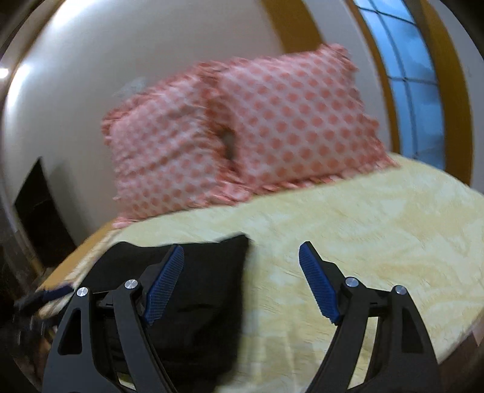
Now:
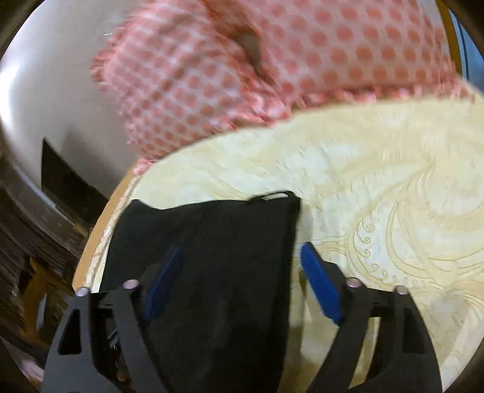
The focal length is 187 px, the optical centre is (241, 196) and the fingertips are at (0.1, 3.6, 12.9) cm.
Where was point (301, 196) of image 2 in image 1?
[250, 238]
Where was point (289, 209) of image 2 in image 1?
[241, 244]
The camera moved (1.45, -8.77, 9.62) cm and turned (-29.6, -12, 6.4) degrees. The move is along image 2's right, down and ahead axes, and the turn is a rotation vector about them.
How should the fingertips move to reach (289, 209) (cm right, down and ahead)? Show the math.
In image 1: (241, 244)
Lens distortion: small
Without the rotation = (241, 244) rotated by (29.6, 12, -6.4) degrees = (282, 142)
Shift in y = 142 − 209 = -67 px
Pixels from centre = 142 − 196 = -54 px
Depth = (focal length × move down − pixels from centre × move ahead) ÷ shift = (187 × (-8.77) − (-54) × 9.62) ÷ (-67) = (-1639.99 − (-519.48)) ÷ (-67) = -1120.51 ÷ (-67) = 16.7 cm
Right of the camera = (x − centre x) × depth ÷ focal length = (289 − 241) × 16.7 ÷ 187 = 4.3 cm
Down from the camera = (y − centre y) × depth ÷ focal length = (209 − 196) × 16.7 ÷ 187 = 1.2 cm
From the fingertips = (right, down, depth) − fingertips = (4.3, 1.2, 16.7) − (0.1, 3.6, 12.9) = (4.2, -2.4, 3.8) cm
Is that point where the fingertips would close? no
